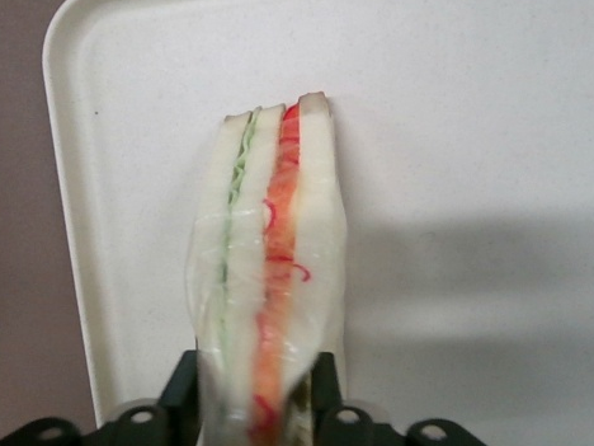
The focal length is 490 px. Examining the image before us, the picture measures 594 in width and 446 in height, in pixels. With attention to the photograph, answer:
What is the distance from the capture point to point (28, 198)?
240 mm

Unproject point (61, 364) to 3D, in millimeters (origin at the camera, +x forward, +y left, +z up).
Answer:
(250, 120, -72)

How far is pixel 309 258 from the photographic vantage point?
16.1cm

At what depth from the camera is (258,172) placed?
0.604 ft

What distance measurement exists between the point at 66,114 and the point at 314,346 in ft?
0.523

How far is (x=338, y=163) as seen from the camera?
0.215 meters

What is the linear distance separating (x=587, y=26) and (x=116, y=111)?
203 millimetres

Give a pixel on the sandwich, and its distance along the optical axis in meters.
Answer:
[268,262], 0.159 meters

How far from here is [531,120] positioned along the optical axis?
0.661ft

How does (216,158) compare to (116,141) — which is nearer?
(216,158)

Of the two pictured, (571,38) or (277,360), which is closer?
(277,360)

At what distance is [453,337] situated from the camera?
0.218 metres

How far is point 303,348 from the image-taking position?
14.5 centimetres

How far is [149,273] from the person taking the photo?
23.4 cm

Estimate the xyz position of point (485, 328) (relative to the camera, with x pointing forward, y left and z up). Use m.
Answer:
(0.216, -0.083, -0.046)

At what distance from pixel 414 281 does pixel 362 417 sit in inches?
4.32

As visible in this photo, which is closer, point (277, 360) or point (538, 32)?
point (277, 360)

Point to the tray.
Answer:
(498, 98)

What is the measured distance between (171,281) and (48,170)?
80 mm
